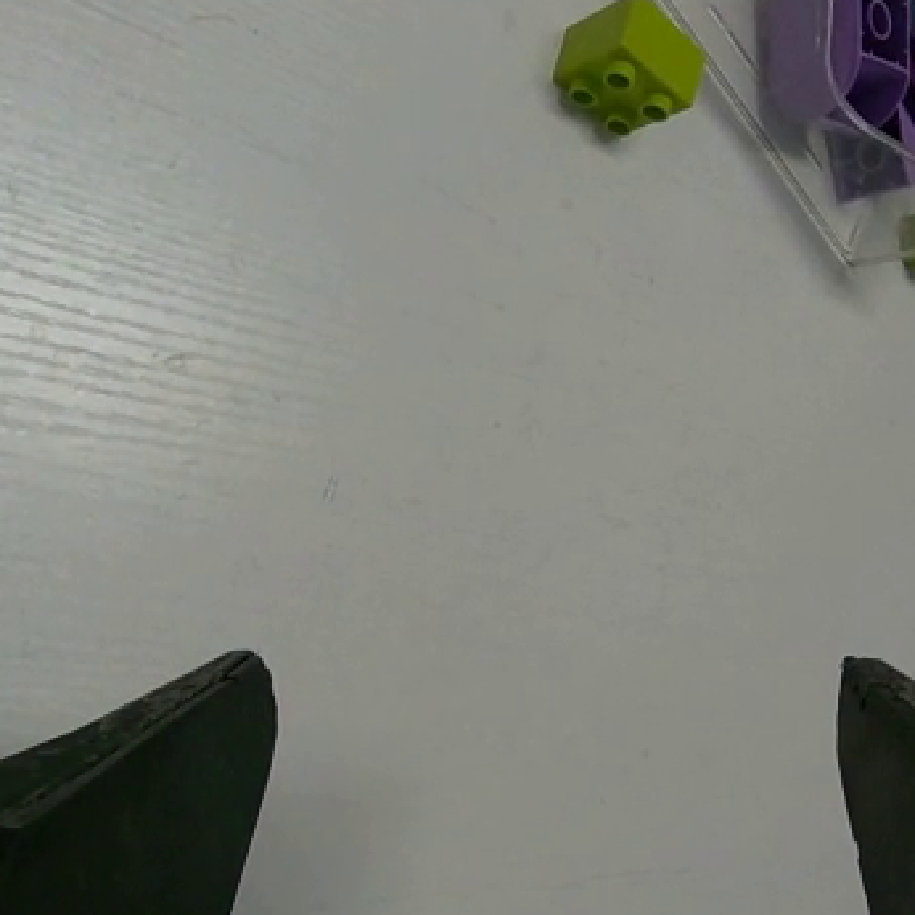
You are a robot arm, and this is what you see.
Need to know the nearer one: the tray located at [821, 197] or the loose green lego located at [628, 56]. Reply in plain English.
Checking the tray located at [821, 197] against the loose green lego located at [628, 56], the one with less depth is the loose green lego.
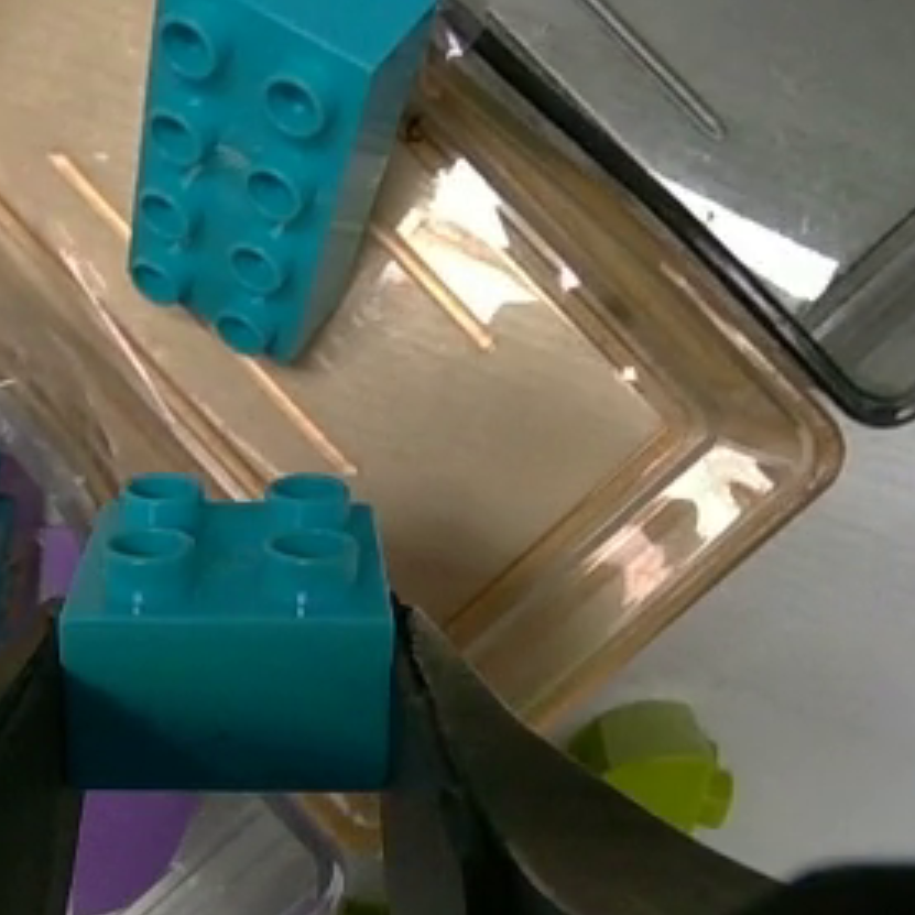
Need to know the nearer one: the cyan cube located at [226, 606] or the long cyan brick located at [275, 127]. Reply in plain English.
Checking the cyan cube located at [226, 606] against the long cyan brick located at [275, 127], the one with less depth is the cyan cube.
